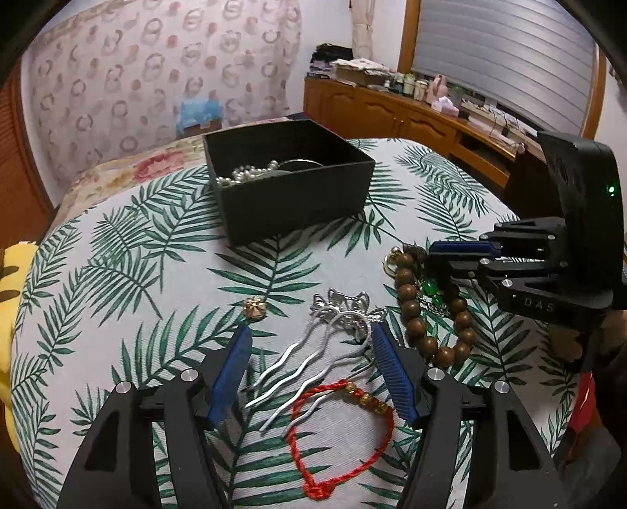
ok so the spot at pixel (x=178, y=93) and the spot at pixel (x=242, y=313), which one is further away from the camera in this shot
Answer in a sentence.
Depth comparison of the spot at pixel (x=178, y=93) and the spot at pixel (x=242, y=313): the farther is the spot at pixel (x=178, y=93).
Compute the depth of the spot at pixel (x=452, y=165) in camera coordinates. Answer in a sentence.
Along the camera's viewing axis, the spot at pixel (x=452, y=165) is 355 mm out.
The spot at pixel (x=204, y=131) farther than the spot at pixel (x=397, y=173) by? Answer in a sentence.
The spot at pixel (x=204, y=131) is farther from the camera than the spot at pixel (x=397, y=173) by 1158 mm.
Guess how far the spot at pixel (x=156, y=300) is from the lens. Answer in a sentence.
By my estimate, the spot at pixel (x=156, y=300) is 147 mm from the camera.
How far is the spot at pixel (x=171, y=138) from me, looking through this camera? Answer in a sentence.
The depth at the spot at pixel (x=171, y=138) is 1516 mm.
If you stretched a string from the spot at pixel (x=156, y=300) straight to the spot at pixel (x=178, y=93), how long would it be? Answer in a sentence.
The spot at pixel (x=178, y=93) lies at a distance from the spot at pixel (x=156, y=300) of about 2022 mm.
